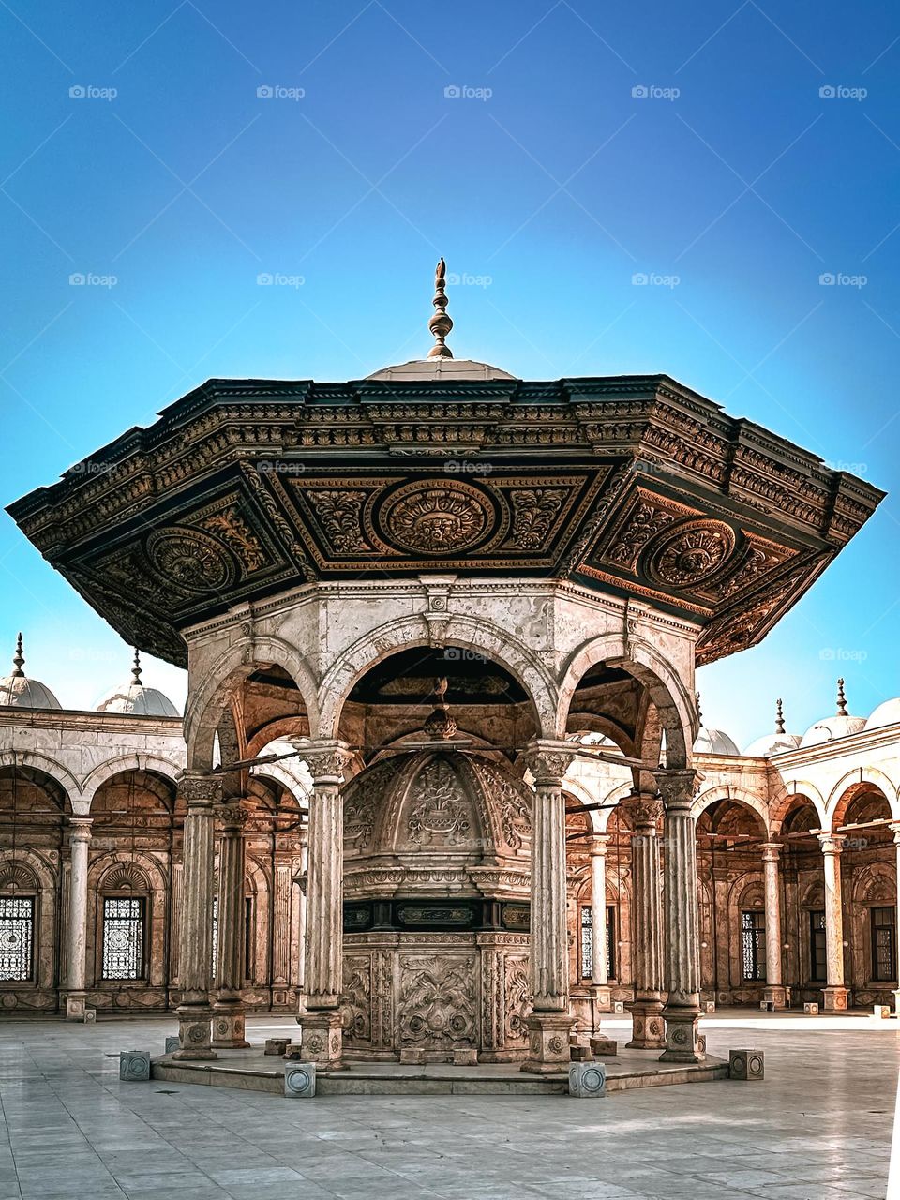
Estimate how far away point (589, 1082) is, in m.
10.953
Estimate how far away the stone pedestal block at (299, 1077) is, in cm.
1103.1
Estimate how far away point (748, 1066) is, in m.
12.781
